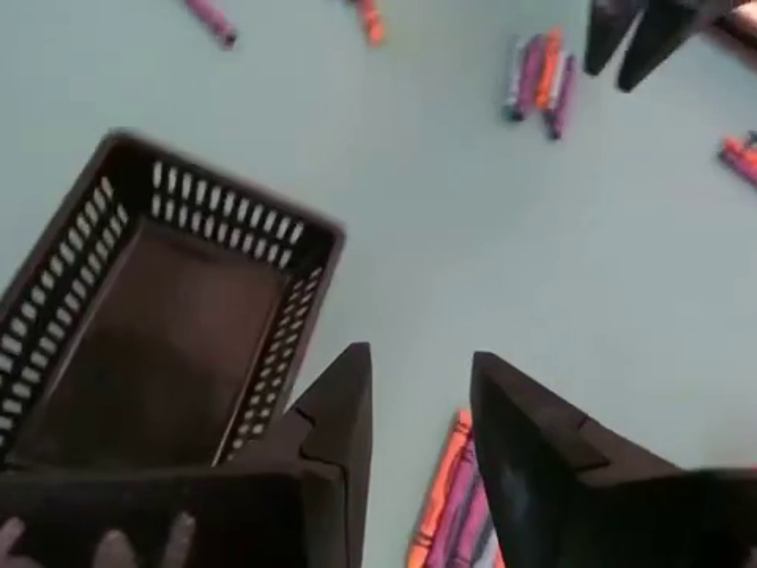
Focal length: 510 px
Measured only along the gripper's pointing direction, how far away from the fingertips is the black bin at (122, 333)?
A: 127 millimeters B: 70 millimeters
A: 127 millimeters
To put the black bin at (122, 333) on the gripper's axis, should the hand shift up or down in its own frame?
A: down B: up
A: down
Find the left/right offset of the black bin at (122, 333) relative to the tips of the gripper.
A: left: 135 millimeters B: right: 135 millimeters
A: left: 135 millimeters
